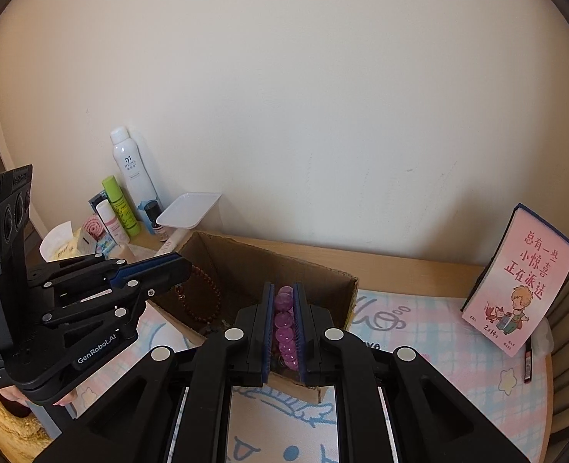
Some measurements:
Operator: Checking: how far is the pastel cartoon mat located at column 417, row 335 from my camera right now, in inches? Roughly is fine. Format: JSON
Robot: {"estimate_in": 9}
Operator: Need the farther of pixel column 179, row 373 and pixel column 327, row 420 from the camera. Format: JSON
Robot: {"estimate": "pixel column 327, row 420"}
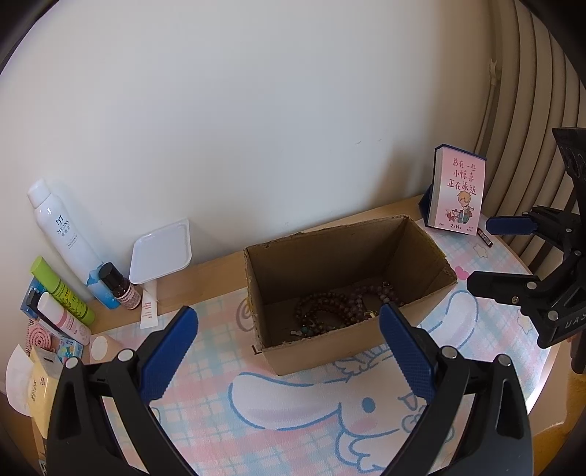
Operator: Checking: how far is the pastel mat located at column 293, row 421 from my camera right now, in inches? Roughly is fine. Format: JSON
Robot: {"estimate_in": 7}
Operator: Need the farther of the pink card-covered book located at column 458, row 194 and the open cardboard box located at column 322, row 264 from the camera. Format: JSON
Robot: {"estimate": "pink card-covered book"}
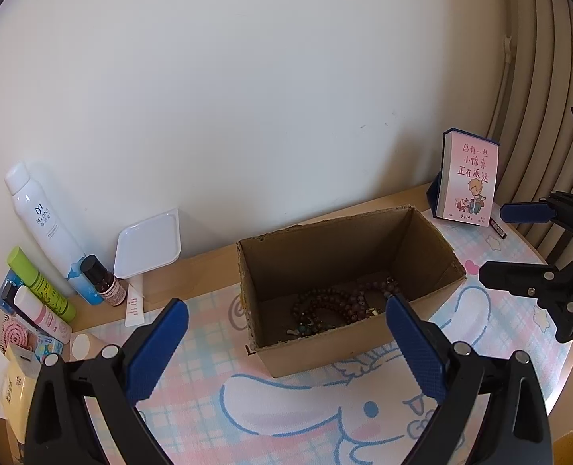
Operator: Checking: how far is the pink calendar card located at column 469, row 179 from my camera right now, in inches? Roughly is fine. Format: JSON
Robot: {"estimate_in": 12}
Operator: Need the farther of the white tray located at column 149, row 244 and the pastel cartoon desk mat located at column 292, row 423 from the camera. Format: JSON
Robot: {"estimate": "white tray"}
